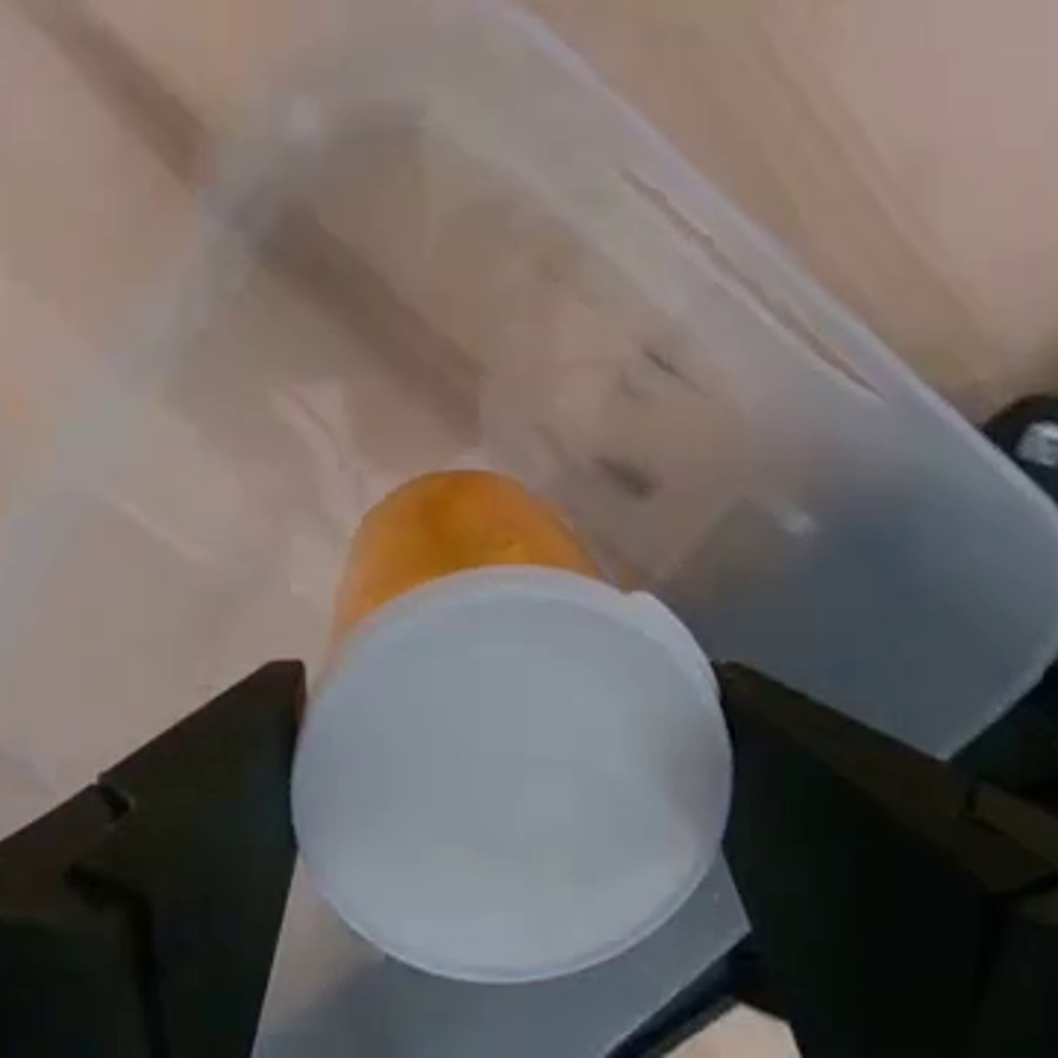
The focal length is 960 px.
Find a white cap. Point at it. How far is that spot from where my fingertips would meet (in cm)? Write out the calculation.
Where the fingertips would meet: pixel (523, 699), depth ≈ 10.9 cm
White cap: pixel (512, 759), depth ≈ 9.2 cm
Ahead = object depth − fingertip depth = 9.2 − 10.9 = -1.7 cm
Right of the fingertips ≈ -0.3 cm
Down from the fingertips ≈ 0.3 cm
Distance = √(ahead² + right² + down²) = √((-1.7)² + (-0.3)² + 0.3²) = 1.8 cm
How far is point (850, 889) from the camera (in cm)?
7.6
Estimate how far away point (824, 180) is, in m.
0.188
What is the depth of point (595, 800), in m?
0.093
